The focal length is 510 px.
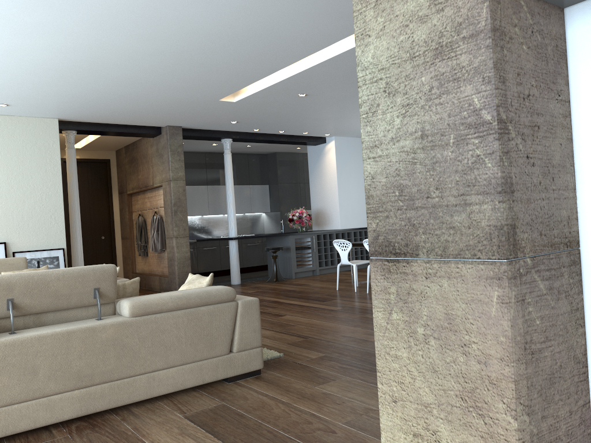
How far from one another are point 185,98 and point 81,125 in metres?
2.29

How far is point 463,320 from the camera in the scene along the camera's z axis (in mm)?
1448

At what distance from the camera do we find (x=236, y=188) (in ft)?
42.1

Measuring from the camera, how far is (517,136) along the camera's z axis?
4.56ft

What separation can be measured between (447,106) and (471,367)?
74 cm

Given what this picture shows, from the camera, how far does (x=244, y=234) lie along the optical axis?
12940 millimetres

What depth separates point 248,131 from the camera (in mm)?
10023

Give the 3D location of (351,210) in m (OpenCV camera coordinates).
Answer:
(1.25, -0.25, 11.50)

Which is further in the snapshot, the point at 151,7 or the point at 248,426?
the point at 151,7

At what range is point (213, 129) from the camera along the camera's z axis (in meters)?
9.62

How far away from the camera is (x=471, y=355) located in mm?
1433

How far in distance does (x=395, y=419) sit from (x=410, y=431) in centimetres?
7

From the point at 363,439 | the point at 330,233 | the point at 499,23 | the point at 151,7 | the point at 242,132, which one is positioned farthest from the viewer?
the point at 330,233

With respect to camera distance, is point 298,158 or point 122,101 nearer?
point 122,101

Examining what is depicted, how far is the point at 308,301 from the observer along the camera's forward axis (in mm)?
7318

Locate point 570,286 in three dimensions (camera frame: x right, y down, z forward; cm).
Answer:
(82, 19, 153)

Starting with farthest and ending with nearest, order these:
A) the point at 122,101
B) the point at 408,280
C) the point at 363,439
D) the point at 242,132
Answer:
the point at 242,132
the point at 122,101
the point at 363,439
the point at 408,280

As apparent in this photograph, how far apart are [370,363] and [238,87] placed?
4262 millimetres

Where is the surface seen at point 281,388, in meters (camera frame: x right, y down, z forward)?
(-0.10, 1.16, 3.54)

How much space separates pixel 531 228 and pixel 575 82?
0.51 meters

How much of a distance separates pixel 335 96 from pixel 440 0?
6.36 m

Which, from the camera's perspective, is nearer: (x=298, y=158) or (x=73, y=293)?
(x=73, y=293)

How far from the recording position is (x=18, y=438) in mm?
2952
